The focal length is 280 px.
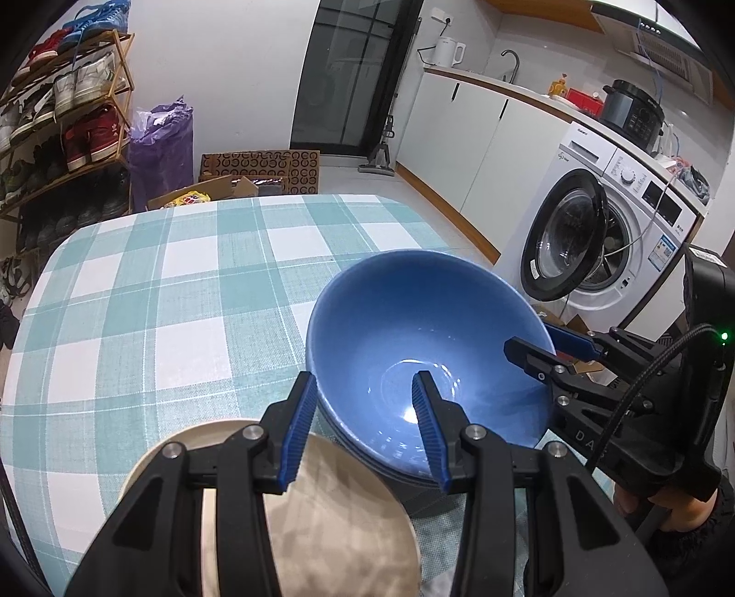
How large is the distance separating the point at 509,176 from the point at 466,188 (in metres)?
0.31

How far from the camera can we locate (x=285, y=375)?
241 millimetres

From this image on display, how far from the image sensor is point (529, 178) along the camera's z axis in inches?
40.60

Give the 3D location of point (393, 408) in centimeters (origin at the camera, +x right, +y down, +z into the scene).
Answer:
(2.0, 7.2, 18.7)

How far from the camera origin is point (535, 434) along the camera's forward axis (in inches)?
5.13

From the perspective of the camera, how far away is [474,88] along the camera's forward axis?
1130mm

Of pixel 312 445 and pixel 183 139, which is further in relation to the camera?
pixel 183 139

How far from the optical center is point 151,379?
0.20m

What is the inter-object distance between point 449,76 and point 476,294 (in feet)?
5.87

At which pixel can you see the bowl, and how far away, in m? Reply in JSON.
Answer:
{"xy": [414, 349], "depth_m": 0.219}

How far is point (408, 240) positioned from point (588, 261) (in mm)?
528

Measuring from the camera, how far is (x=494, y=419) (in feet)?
0.55

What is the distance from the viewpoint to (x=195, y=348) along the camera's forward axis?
0.23 metres

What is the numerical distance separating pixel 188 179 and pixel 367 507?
1.07m

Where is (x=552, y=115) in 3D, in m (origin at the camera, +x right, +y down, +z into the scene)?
(0.816, -0.827, 0.807)

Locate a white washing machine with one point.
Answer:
(611,234)

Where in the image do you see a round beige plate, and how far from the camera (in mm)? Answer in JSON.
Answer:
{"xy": [340, 519], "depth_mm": 153}

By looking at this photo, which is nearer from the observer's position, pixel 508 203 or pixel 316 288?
pixel 316 288

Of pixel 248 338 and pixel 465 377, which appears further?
pixel 248 338

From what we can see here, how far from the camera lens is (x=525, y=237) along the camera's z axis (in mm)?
1029
